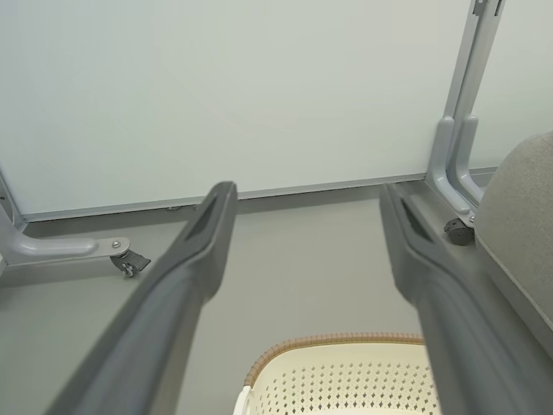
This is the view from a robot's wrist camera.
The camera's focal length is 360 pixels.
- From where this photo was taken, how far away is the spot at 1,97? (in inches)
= 24.5
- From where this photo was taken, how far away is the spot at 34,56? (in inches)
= 23.3
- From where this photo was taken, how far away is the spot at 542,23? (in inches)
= 27.7
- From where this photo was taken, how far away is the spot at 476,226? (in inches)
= 26.0
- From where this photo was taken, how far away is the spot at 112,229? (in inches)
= 33.5
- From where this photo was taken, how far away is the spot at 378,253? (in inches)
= 30.7
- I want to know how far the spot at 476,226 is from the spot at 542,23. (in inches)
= 19.1
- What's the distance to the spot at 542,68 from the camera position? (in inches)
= 30.2
